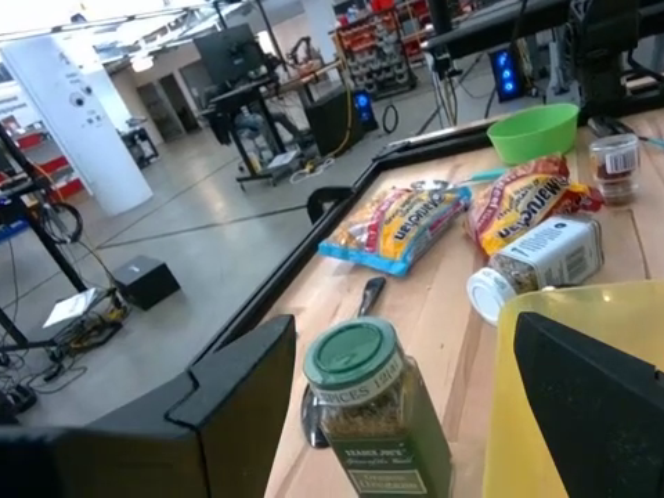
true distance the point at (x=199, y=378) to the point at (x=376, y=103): 5.58 meters
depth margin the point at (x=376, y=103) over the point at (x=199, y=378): 5.27 meters
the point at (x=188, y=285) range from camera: 3.22 meters
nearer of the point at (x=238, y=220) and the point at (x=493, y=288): the point at (x=493, y=288)
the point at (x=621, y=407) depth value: 0.06 meters
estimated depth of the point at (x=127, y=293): 3.17 meters
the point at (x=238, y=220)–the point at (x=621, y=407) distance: 4.17 meters
